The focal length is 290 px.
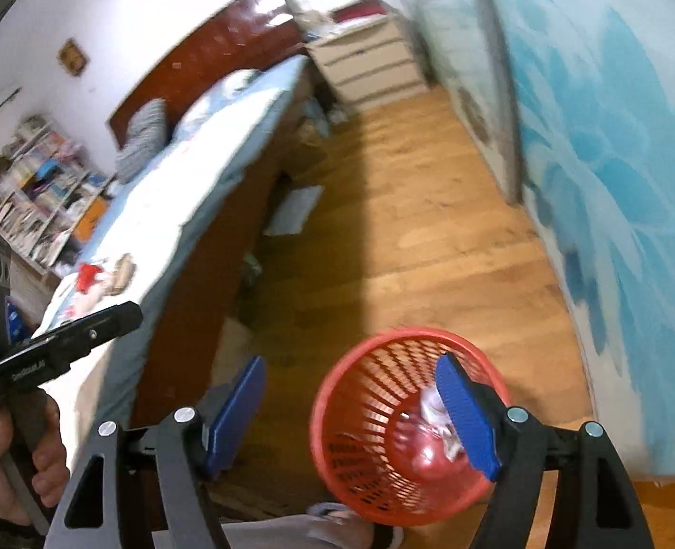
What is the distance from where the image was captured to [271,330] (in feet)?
2.835

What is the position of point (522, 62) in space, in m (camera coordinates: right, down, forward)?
(0.334, -0.397, 0.351)

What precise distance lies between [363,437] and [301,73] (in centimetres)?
139.3

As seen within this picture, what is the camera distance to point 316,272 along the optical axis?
913 millimetres

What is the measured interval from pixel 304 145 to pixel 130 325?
3.941ft

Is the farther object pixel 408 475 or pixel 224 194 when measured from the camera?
pixel 224 194

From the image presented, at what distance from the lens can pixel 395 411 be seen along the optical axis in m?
0.527

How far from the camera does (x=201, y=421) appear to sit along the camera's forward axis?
7.5 cm

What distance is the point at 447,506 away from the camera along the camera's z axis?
25.2cm

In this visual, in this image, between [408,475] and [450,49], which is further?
[450,49]

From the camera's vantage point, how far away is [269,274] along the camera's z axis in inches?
39.86

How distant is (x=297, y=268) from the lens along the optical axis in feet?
3.171

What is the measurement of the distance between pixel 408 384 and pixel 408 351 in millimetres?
121

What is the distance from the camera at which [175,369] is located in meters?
0.390

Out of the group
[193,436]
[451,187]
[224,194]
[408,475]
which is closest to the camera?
[193,436]

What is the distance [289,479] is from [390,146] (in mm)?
1250

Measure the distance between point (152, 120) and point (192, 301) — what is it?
186.3 centimetres

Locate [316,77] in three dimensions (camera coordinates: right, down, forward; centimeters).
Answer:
(-12.8, -109.0, 134.9)

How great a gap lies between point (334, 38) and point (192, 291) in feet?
4.682

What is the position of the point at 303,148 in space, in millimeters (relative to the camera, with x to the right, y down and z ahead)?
(-154, -557, 1212)

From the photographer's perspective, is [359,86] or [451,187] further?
[359,86]

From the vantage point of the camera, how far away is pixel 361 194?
1.044m

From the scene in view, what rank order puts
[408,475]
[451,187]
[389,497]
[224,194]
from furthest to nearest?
1. [451,187]
2. [224,194]
3. [408,475]
4. [389,497]
